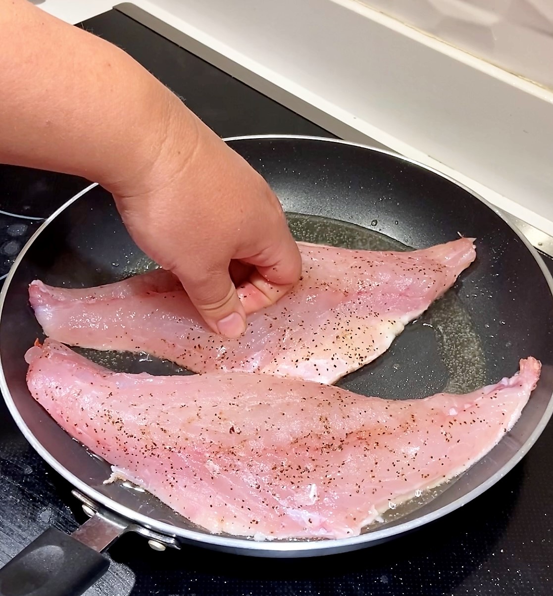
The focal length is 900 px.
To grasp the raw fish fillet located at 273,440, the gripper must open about 3.2 inches.
